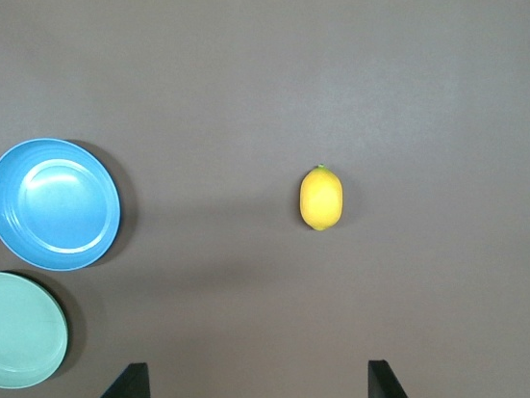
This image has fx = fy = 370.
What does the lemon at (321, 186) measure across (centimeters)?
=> about 5.5 centimeters
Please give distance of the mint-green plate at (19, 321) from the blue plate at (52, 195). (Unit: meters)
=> about 0.219 meters
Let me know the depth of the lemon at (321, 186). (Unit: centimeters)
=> about 49.4 centimeters
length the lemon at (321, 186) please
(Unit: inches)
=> about 3.6 inches
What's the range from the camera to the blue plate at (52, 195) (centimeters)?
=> about 55.6 centimeters
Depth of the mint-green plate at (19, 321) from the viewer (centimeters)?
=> about 59.7 centimeters
